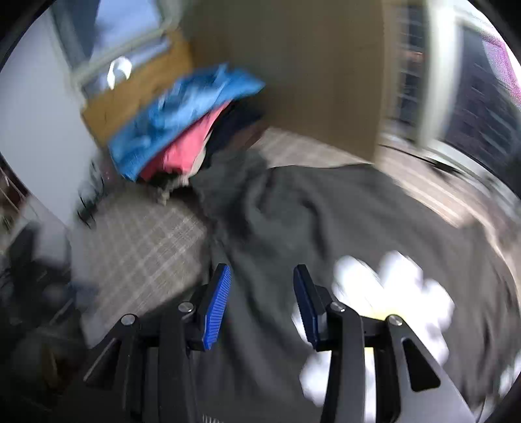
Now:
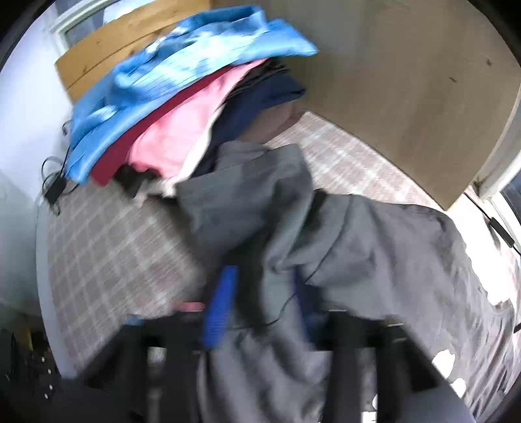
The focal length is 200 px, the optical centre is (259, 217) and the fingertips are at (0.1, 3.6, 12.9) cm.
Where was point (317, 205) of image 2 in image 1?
[271, 175]
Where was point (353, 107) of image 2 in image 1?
[297, 117]
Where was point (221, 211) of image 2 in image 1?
[215, 190]
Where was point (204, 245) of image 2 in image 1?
[209, 206]
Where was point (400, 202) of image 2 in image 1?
[335, 166]
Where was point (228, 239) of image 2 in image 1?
[222, 202]
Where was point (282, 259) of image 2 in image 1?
[255, 204]
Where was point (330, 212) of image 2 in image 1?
[279, 176]
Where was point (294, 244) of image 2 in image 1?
[262, 196]
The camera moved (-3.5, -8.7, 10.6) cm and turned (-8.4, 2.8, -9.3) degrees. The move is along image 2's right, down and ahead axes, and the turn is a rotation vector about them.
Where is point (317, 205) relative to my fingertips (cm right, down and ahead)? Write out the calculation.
Match in image 1: (271, 175)
Lens distortion: small
Without the rotation = (271, 175) rotated by (8.4, -2.8, 9.3) degrees = (271, 145)
Disparity in y = 145 - 205 = -60 px
Pixels from centre = 145 - 217 = -72 px
Depth = (focal length · move down - pixels from centre · move ahead) / disparity = (200 · (-8.7) - (-72) · 10.6) / (-60) = (-1740 - (-763.2)) / (-60) = -976.8 / (-60) = 16.3 cm
Right of the camera ≈ 4.9 cm
Down from the camera ≈ -1.0 cm
Offset = (right, down, depth) - fingertips = (4.9, -1.0, 16.3) - (0.1, 3.6, 12.9) = (4.8, -4.6, 3.4) cm
Is that point where the fingertips would close? no
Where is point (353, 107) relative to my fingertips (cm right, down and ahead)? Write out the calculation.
Match in image 1: (297, 117)
Lens distortion: too large to triangulate
Depth by eye ≈ 22.3 cm
Right of the camera ≈ 12.9 cm
Down from the camera ≈ -15.1 cm
Offset = (right, down, depth) - fingertips = (12.9, -15.1, 22.3) - (0.1, 3.6, 12.9) = (12.8, -18.7, 9.4) cm
Is that point where the fingertips would close? no
